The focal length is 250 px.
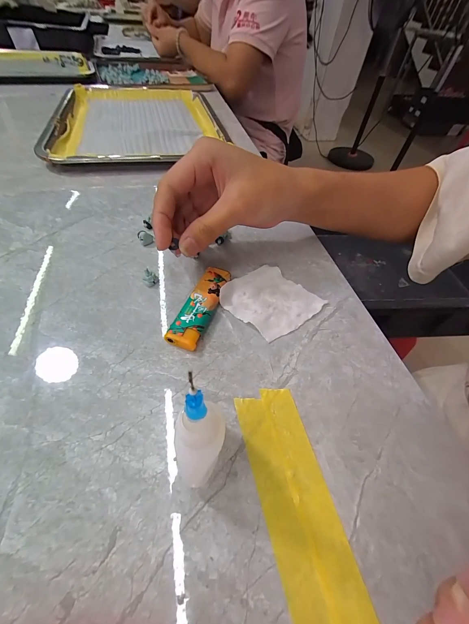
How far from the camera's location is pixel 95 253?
0.758 ft

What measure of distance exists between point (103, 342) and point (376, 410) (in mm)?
188

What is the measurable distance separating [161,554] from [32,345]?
14.8 centimetres

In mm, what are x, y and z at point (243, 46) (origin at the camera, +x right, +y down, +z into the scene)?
(22, -649, 612)

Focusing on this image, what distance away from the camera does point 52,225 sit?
250 mm

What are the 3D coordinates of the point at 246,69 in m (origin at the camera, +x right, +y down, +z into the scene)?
(0.033, -0.642, 0.664)

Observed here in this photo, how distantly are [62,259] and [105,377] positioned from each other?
0.420ft

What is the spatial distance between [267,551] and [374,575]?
4.9cm

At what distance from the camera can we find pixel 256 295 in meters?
0.211

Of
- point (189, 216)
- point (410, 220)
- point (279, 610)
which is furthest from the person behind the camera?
point (410, 220)

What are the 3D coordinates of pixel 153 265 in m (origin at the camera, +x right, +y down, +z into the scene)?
(-0.073, -0.042, 0.226)

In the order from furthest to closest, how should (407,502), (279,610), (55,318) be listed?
(55,318) > (407,502) > (279,610)

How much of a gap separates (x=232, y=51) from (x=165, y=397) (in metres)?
0.840

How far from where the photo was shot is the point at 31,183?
0.297 metres

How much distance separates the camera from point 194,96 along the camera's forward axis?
0.537 metres

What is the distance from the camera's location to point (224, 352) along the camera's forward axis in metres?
0.178

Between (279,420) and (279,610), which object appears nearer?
(279,610)

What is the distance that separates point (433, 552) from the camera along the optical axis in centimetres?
12.0

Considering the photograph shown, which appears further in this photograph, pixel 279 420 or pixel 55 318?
pixel 55 318

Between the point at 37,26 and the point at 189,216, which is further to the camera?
the point at 37,26

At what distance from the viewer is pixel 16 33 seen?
0.627m

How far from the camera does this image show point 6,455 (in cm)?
13.1

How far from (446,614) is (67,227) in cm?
33.8
